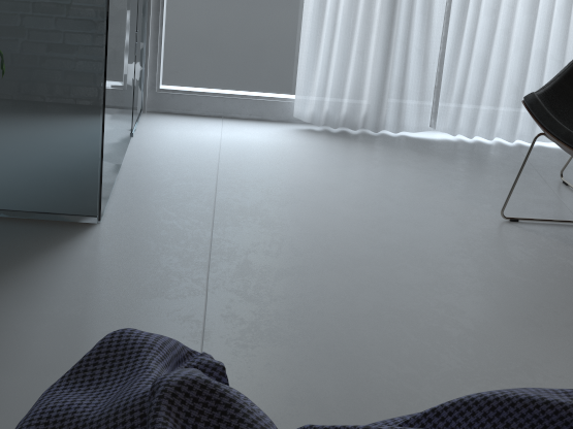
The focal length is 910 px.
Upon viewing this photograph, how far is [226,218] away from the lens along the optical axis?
3041 millimetres

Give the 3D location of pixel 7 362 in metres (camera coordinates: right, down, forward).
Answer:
(-0.65, 0.34, 2.17)

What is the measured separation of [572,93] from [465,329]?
48.1 inches

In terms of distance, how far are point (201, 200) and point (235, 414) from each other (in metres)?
2.20

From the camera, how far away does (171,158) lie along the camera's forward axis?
350 centimetres

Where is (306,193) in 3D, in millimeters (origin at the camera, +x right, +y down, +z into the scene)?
(70, -78, 3303)

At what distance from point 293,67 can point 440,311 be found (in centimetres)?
173

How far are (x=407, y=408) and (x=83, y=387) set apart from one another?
3.86ft

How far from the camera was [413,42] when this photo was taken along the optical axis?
389 centimetres

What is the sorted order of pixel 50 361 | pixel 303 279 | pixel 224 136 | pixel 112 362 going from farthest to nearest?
pixel 224 136 > pixel 303 279 > pixel 50 361 > pixel 112 362

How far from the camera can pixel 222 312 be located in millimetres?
2477

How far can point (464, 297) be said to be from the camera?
2.69 meters

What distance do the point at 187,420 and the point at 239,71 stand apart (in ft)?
10.3

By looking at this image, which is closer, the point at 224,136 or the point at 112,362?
the point at 112,362

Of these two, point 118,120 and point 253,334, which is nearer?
point 253,334

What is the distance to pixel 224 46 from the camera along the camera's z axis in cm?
397

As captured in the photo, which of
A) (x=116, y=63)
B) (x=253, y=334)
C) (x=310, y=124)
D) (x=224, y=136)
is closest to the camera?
(x=253, y=334)

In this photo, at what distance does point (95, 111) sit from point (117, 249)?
42 centimetres

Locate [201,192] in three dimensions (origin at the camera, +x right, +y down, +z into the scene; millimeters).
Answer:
(-298, -79, 3221)

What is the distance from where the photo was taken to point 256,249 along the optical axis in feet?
9.35

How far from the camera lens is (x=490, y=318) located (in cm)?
259

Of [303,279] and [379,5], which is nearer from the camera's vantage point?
[303,279]

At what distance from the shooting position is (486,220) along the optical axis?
3231 mm
